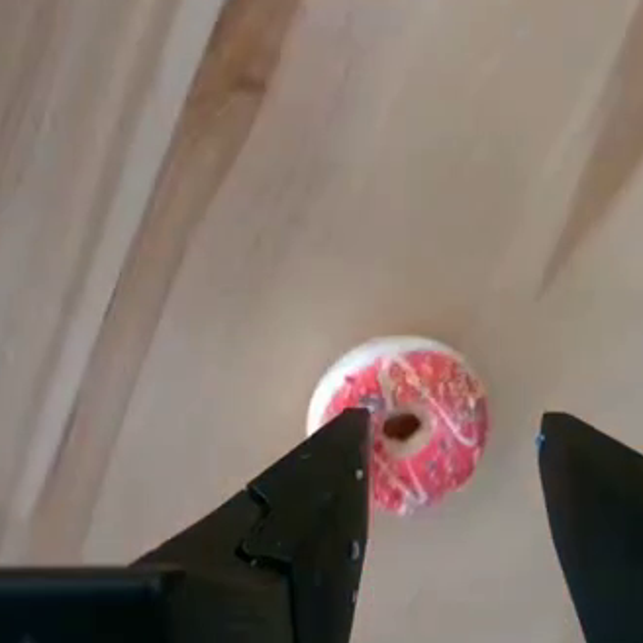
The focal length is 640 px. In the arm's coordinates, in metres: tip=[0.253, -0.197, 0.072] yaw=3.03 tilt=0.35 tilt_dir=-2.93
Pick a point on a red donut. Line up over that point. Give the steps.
Red donut: at (402, 424)
Going straight down, the gripper lands at: (365, 346)
Gap right in the picture: about 0.008 m
Gap up in the picture: about -0.021 m
Picture right, in the arm's axes = (cos(yaw), sin(yaw)) = (cos(3.03), sin(3.03)) = (-0.994, 0.111)
Picture up, in the arm's axes = (-sin(yaw), cos(yaw)) = (-0.111, -0.994)
Move = gap right * picture right + gap up * picture up = 0.008 * (-0.994, 0.111) + (-0.021) * (-0.111, -0.994) = (-0.006, 0.022) m
New position = tip + move = (0.253, -0.197) + (-0.006, 0.022) = (0.247, -0.175) m
Length of the move = sqrt((-0.006)^2 + 0.022^2) = 0.023 m
Lined up to begin with (within 0.02 m)? 0.023 >= 0.02, so no
